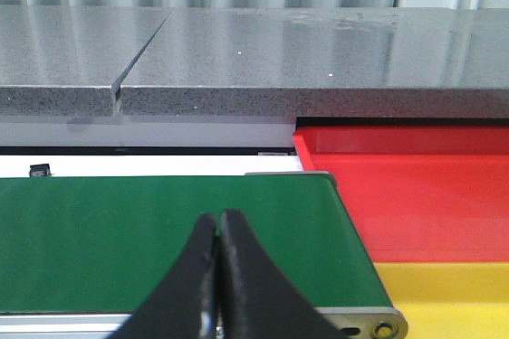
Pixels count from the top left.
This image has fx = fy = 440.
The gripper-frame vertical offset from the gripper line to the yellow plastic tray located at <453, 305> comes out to 17.4 cm down.
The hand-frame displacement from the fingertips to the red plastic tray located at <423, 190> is 22.0 cm right, 16.8 cm down and 33.8 cm forward.
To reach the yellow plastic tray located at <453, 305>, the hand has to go right.
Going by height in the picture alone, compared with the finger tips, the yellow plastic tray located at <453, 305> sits lower.
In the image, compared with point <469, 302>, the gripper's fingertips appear higher.
